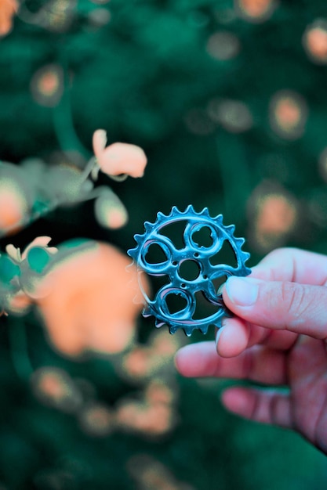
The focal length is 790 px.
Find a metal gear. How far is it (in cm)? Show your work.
Position in the image: (182, 257)
Opposite edges: (187, 335), (191, 207)
Apparent size = sqrt((191 - 187)**2 + (335 - 207)**2) = 128 px
Actual size ~ 5.4 cm
Depth = focal length * actual size / apparent size = 790 * 5.4 / 128 = 33.3 cm
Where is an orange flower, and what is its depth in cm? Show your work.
Position in the image: (90, 300)
Opposite edges: (84, 351), (96, 242)
Apparent size = sqrt((96 - 84)**2 + (351 - 242)**2) = 110 px
Actual size ~ 5.9 cm
Depth = focal length * actual size / apparent size = 790 * 5.9 / 110 = 42.4 cm
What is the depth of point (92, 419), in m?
0.451
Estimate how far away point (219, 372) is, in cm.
39.5
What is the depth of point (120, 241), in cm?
42.5
